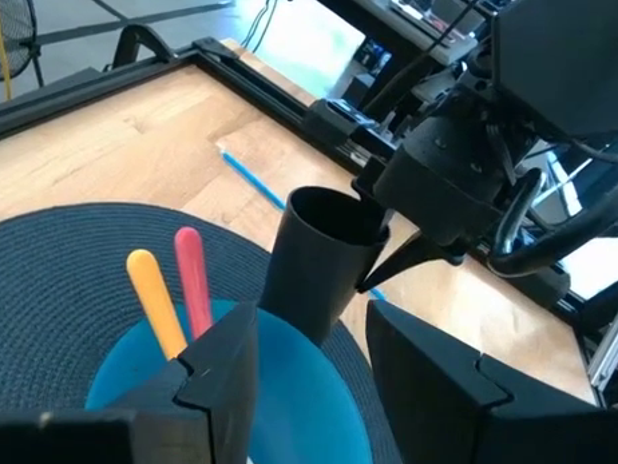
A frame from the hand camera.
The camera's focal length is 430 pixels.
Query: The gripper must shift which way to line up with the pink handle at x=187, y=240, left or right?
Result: Hmm, left.
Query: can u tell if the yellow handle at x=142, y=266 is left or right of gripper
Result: Going by the photo, left.
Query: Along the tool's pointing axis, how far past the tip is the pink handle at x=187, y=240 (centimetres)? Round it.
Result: Roughly 16 cm ahead of the tips.
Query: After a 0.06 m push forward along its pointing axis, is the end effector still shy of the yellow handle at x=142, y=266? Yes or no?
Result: yes
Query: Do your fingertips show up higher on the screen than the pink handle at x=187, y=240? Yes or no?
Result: No.
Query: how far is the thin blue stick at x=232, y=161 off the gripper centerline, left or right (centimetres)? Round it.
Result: About 6 cm left, I think.
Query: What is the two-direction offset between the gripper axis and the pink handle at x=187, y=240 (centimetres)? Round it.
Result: It's 6 cm left and 4 cm down in the gripper's frame.
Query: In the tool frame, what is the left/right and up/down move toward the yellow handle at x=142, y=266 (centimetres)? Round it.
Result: Shift 8 cm left and 4 cm down.
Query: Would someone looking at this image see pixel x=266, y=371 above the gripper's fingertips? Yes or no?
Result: No.
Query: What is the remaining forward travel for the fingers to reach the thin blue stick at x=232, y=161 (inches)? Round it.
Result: It's 17 in.
